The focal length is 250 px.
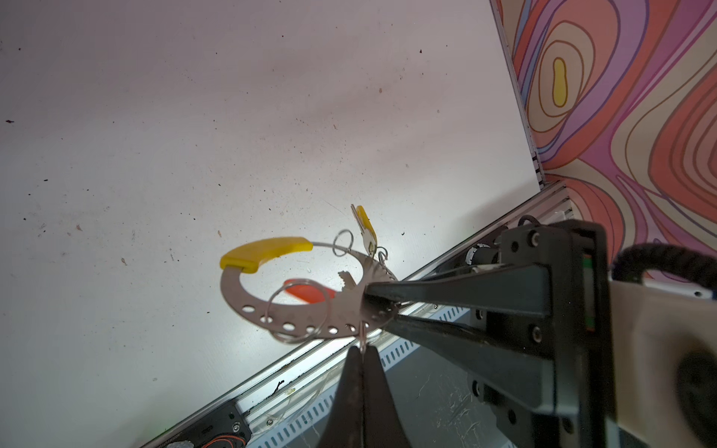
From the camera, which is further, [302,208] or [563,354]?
[302,208]

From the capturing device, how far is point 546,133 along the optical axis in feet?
2.028

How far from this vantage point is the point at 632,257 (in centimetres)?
10.4

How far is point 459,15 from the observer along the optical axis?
0.512 m

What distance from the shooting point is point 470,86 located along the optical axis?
52.5 cm

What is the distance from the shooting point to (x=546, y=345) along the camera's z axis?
0.102 meters

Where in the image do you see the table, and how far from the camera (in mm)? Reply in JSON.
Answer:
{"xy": [154, 135], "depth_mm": 354}

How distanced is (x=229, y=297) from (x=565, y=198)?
767mm

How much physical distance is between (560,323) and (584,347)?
0.042 feet

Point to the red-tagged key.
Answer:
(306, 293)

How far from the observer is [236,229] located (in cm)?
39.2

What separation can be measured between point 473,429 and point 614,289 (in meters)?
0.610

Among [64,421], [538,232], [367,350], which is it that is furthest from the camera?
[64,421]

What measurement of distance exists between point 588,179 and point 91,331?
0.943 meters

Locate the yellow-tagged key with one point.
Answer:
(365, 223)

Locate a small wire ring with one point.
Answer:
(363,338)

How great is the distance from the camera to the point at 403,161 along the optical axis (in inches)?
18.96

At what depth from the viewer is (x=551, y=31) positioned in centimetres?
52.2

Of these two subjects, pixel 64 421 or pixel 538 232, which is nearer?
pixel 538 232

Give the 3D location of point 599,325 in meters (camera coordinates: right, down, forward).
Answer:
(0.097, 0.040, 0.102)

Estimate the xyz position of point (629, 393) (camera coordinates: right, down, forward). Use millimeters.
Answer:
(100, 60, 93)
